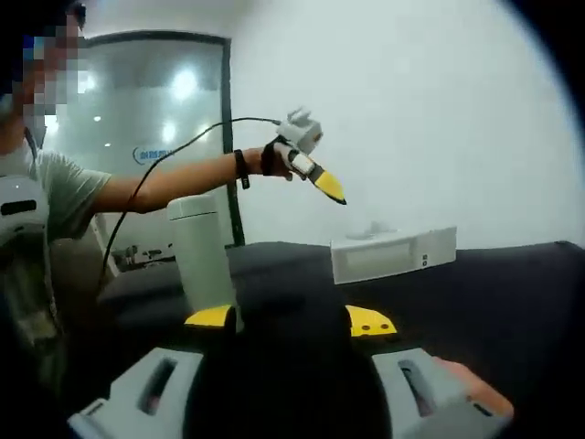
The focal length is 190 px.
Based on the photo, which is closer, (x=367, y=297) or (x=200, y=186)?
(x=367, y=297)

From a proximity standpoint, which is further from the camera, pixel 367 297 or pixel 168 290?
pixel 168 290

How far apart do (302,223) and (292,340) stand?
54.3 centimetres

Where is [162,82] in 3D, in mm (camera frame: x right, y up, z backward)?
(-774, 819, -748)

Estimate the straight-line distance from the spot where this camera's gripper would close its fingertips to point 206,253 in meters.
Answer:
0.115

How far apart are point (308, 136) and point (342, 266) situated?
220mm

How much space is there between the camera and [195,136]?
3.025 ft

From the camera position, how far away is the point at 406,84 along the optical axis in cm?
34.0

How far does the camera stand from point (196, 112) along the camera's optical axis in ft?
3.013

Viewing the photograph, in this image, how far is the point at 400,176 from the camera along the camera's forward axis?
0.416 metres

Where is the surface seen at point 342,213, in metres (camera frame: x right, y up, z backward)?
(0.154, 0.015, -0.567)

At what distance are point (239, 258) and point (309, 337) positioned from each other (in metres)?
0.465

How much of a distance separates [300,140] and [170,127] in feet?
3.082

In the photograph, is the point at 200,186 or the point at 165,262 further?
the point at 165,262

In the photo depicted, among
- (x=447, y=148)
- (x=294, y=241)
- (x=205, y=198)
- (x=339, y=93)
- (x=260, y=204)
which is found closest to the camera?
(x=205, y=198)

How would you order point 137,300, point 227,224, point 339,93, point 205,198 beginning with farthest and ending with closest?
point 227,224
point 339,93
point 137,300
point 205,198

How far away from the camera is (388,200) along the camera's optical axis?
1.475ft

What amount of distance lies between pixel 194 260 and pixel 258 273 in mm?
265

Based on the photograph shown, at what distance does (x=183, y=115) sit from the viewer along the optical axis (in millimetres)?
866

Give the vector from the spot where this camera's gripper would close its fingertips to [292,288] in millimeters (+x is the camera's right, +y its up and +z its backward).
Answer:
(-8, -67, -196)

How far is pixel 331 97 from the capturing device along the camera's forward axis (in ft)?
1.707

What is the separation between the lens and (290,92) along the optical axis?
644 mm

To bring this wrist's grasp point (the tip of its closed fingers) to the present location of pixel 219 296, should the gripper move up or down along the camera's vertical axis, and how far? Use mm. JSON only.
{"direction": "down", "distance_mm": 30}

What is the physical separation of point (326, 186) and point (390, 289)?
0.180 metres

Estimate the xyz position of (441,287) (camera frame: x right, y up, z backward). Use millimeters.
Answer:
(214, -98, -199)

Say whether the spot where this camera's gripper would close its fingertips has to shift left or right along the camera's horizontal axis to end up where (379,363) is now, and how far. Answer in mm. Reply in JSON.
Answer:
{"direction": "right", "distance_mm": 20}

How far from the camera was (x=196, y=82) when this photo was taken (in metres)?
0.891
